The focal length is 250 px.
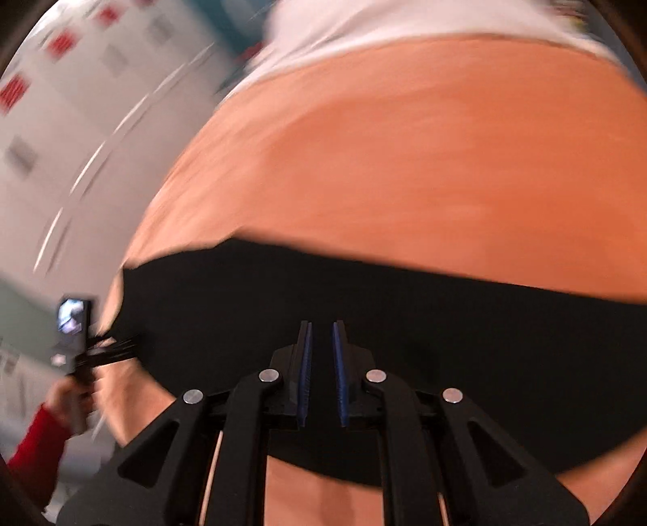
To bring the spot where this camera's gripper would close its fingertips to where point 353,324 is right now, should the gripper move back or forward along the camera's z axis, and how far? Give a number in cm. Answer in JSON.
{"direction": "forward", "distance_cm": 7.5}

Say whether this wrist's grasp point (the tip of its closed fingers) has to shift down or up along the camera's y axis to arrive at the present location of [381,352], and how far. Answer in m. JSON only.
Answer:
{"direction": "down", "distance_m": 0.033}

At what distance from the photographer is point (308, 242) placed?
289mm

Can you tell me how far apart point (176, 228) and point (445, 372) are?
0.542 m

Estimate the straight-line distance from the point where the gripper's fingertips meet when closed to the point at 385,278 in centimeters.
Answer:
10.6

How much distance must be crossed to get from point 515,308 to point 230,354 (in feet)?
0.896

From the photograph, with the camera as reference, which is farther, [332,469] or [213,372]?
[213,372]

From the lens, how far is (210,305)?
0.276m

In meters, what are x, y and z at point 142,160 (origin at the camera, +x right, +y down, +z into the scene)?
(-1.037, -0.601, 1.066)

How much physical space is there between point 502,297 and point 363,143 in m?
0.278

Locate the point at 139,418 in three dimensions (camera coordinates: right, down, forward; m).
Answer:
(-0.315, 0.266, 0.280)

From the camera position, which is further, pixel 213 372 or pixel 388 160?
pixel 388 160

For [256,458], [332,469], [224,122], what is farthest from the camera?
[224,122]

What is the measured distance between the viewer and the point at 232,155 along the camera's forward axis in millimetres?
504

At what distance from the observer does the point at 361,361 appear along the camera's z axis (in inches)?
3.72

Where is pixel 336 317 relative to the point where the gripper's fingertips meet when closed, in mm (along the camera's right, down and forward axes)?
(12, 9, 83)

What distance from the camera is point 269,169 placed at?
0.403 metres

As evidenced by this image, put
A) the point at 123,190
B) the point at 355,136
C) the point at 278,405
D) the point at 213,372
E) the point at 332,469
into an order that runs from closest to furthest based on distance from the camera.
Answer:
the point at 278,405 → the point at 332,469 → the point at 213,372 → the point at 355,136 → the point at 123,190

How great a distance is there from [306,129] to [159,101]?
1444 millimetres

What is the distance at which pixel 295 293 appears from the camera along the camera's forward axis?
238 millimetres

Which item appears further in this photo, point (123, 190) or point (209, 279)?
point (123, 190)

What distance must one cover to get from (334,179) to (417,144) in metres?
0.124

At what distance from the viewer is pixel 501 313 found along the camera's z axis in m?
0.157

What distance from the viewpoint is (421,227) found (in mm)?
235

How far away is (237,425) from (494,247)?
0.775 feet

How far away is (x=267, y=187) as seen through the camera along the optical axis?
0.379m

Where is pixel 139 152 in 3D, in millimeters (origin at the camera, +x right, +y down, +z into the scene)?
(-1051, -650, 1040)
